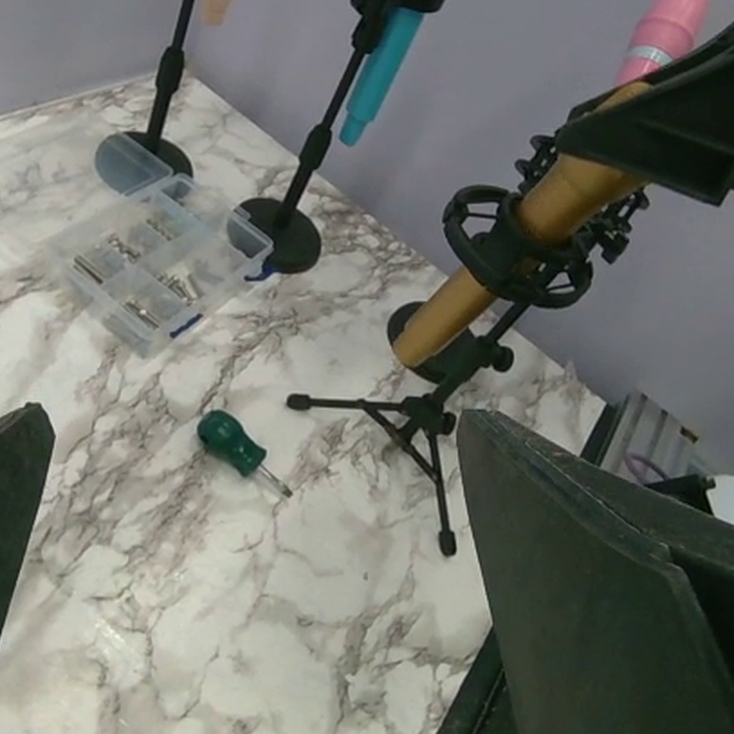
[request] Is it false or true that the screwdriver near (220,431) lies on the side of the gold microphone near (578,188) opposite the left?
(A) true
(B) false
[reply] (B)
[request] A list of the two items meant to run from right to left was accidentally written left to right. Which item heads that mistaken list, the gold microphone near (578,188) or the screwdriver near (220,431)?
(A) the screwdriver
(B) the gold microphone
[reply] (A)
